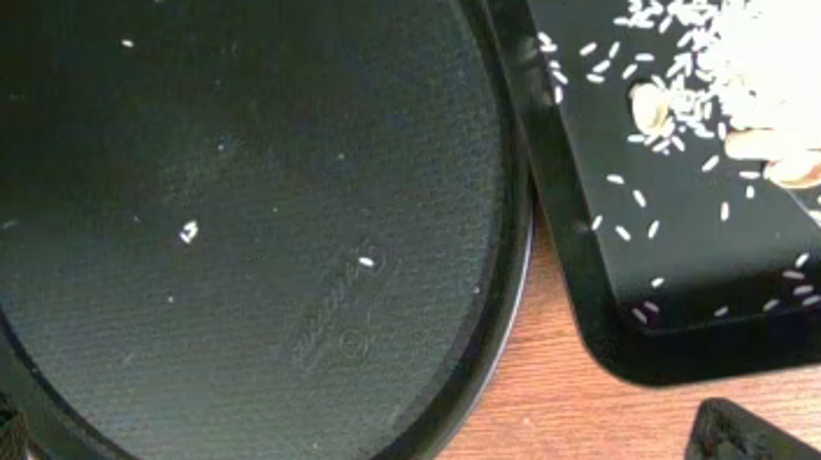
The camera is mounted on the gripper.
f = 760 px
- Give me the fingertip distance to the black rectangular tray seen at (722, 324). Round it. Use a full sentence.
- The black rectangular tray seen at (722, 324) lies roughly 0.24 metres from the fingertips.
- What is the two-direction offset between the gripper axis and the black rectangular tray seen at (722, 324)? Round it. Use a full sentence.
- To line the gripper up with the black rectangular tray seen at (722, 324) in its own frame, it should move 0.14 metres right and 0.11 metres down.
